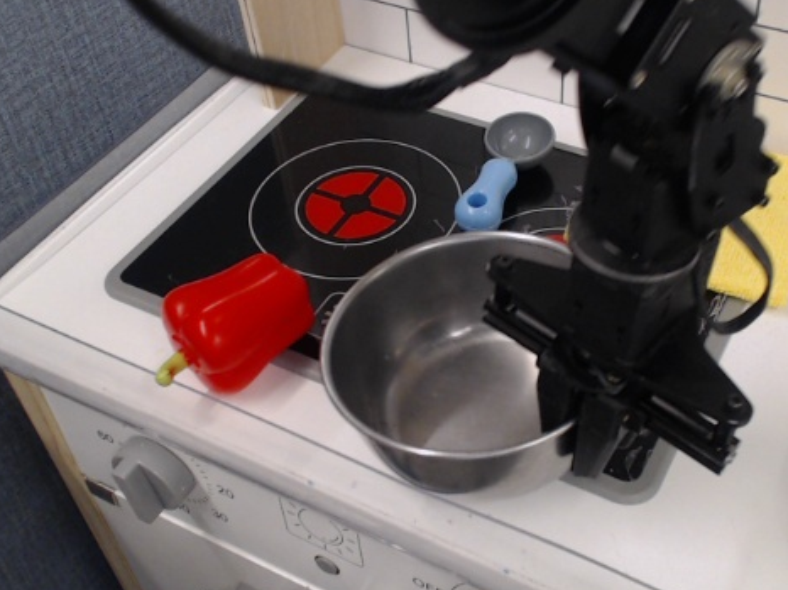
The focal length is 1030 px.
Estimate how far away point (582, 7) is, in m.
0.19
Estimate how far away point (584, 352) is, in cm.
33.8
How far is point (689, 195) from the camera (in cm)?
27.7
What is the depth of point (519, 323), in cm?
37.0
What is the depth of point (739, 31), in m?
0.25
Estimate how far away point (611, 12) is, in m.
0.22
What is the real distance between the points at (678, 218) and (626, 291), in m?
0.03
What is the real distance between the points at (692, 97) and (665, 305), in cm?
9.3
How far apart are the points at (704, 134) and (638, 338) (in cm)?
8.3
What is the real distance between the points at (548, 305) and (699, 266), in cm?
5.3
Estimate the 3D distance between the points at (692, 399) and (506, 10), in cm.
17.1
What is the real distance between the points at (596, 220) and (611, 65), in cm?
8.0
